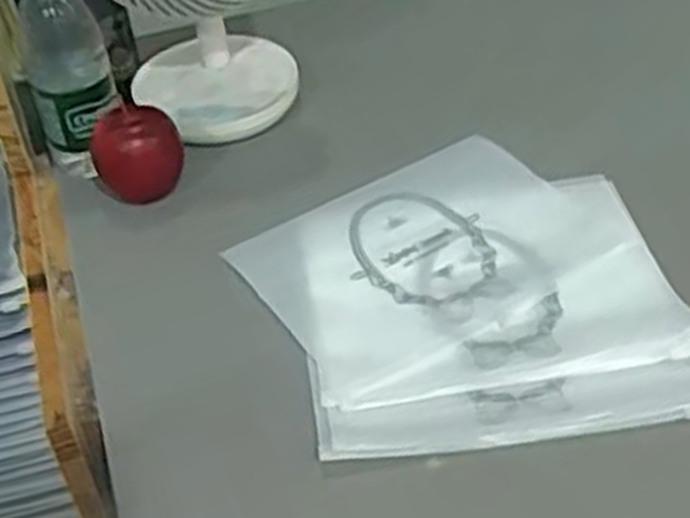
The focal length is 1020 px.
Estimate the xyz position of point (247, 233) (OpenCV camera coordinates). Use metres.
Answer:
(-0.070, -0.018, 0.729)

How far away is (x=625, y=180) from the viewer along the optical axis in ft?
3.66

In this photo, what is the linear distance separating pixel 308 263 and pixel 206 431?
0.14 meters

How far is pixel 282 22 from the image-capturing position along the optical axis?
0.92m

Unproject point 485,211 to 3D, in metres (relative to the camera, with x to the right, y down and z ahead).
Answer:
(0.099, -0.033, 0.715)

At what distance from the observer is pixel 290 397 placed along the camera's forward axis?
59.9 cm

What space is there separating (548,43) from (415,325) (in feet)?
1.62

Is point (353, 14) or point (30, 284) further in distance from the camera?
point (353, 14)

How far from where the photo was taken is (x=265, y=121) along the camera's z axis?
80.0cm

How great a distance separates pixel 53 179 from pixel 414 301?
0.32 meters

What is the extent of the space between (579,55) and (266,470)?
2.093ft

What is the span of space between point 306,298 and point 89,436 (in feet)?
0.52

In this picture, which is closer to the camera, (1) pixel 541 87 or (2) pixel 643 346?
(2) pixel 643 346

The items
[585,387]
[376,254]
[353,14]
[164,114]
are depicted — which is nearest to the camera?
[585,387]

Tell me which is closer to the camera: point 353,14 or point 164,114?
point 164,114

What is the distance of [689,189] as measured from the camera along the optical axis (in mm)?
1142

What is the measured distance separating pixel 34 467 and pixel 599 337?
46.5 cm

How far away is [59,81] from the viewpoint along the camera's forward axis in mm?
749

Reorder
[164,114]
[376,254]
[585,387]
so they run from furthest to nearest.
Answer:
[164,114] → [376,254] → [585,387]

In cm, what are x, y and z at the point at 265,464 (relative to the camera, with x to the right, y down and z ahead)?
(-4.4, 11.5, 56.9)

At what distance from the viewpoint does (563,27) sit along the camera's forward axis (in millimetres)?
1029

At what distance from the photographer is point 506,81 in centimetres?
103.7

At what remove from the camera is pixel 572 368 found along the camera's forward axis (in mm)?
607
